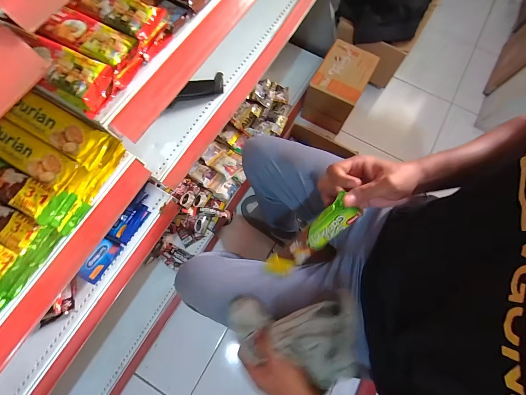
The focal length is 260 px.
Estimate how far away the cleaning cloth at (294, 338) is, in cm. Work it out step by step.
Edges: (228, 322), (355, 322)
True size ≈ 19.0 cm
Apparent size = 355 - 228 = 127 px
Depth = focal length × true size / apparent size = 260 × 19.0 / 127 = 38.9 cm
